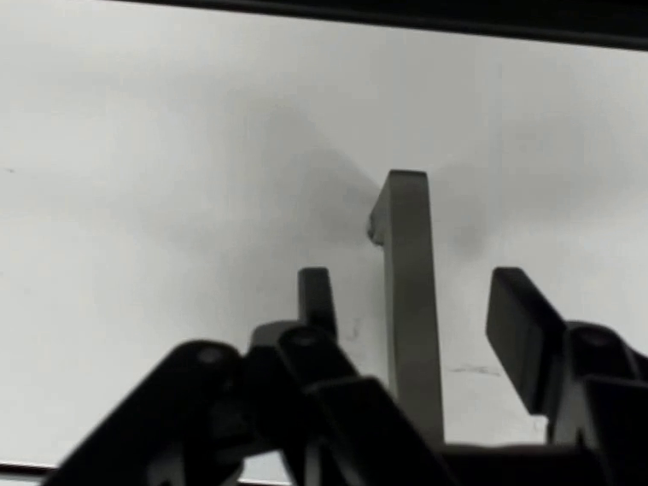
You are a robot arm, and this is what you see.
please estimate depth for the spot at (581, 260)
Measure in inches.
8.4in

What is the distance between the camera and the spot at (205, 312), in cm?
19.7cm

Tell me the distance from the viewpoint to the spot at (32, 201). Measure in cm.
20.5cm

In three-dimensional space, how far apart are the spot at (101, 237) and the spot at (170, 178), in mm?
30mm

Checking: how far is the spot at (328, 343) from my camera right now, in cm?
12.4cm

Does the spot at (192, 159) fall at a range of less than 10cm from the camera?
no

